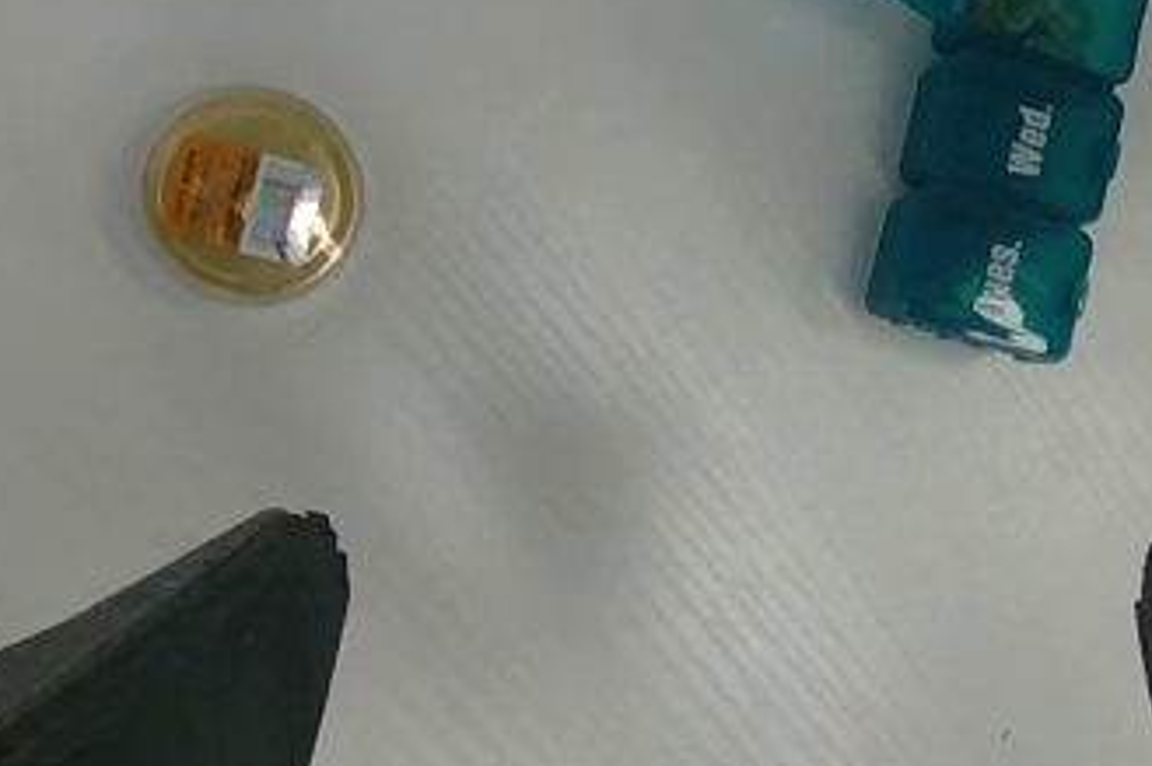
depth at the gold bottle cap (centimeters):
24.3
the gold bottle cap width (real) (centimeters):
3.7
